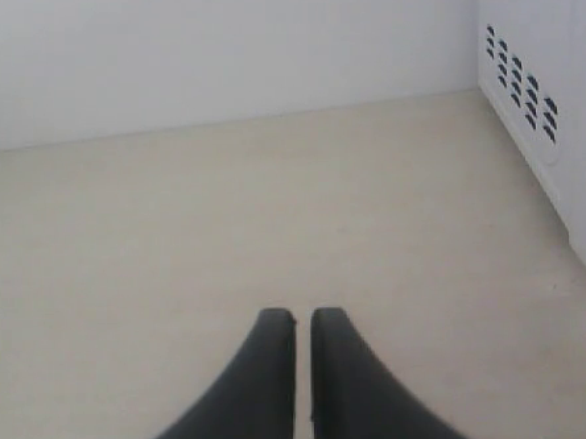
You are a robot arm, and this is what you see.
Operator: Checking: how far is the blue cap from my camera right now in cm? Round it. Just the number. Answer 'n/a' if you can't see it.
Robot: n/a
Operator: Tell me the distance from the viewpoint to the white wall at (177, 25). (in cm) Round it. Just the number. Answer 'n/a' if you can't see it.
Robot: 60
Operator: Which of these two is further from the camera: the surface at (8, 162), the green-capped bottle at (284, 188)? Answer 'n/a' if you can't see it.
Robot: n/a
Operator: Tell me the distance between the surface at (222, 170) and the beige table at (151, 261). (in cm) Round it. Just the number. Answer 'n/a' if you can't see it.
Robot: 13
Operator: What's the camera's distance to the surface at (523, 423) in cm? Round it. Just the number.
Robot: 31
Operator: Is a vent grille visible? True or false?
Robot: True.
